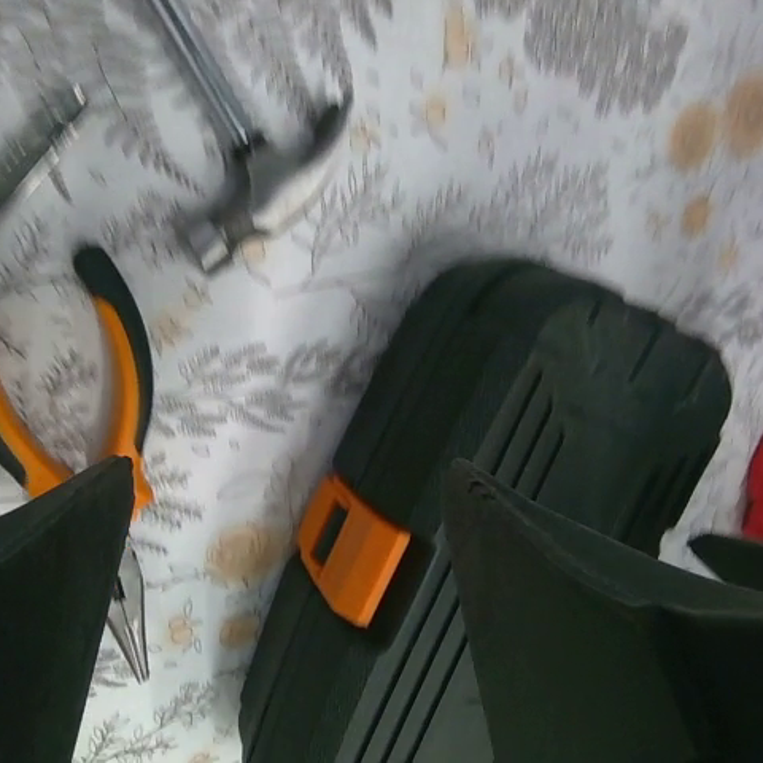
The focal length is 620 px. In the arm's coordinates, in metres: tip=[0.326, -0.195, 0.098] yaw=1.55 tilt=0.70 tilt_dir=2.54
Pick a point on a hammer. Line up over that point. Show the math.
Hammer: at (272, 183)
Spot straight below the gripper: (188, 376)
Offset right in the image ~ 0.028 m
Offset up in the image ~ 0.067 m
Image right, in the arm's axes = (cos(yaw), sin(yaw)) = (cos(1.55), sin(1.55)) = (0.021, 1.000)
Image up, in the arm's axes = (-sin(yaw), cos(yaw)) = (-1.000, 0.021)
Move = offset right * image right + offset up * image up = 0.028 * (0.021, 1.000) + 0.067 * (-1.000, 0.021) = (-0.066, 0.029) m
Target = tip + move = (0.326, -0.195) + (-0.066, 0.029) = (0.260, -0.166) m
Length of the move = sqrt((-0.066)**2 + 0.029**2) = 0.072 m
Already lined up (within 0.02 m)? 0.072 >= 0.02, so no
